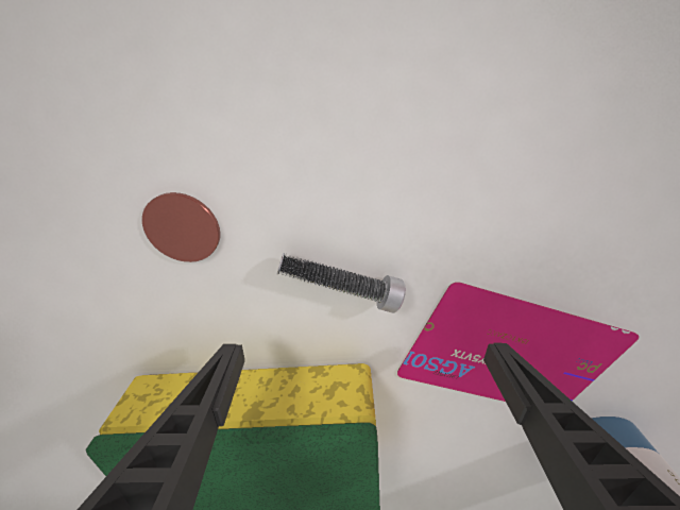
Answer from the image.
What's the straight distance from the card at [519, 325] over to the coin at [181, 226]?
I get 0.131 metres.
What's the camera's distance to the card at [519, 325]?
Approximately 0.125 metres.
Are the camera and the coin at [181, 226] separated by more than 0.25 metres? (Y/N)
N
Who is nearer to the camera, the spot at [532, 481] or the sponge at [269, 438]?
The sponge at [269, 438] is closer to the camera.
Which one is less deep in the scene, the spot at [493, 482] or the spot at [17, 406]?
That would be the spot at [17, 406].
